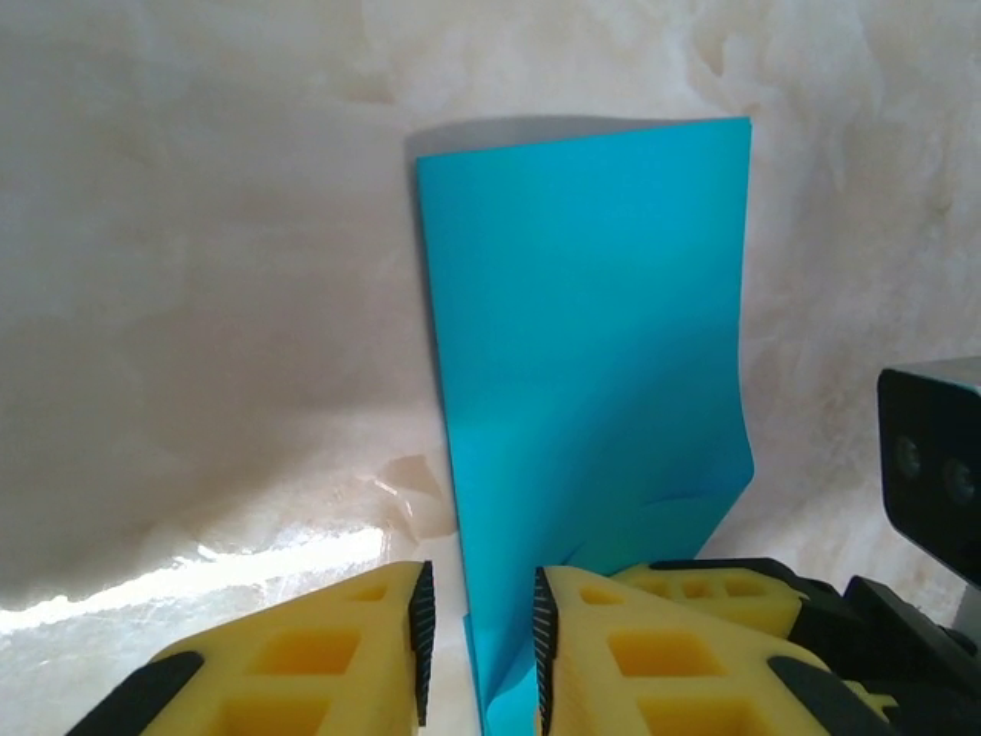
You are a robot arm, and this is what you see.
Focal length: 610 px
How far is the paper at pixel (598, 336) from where the fingertips are? Round it.
0.07 m
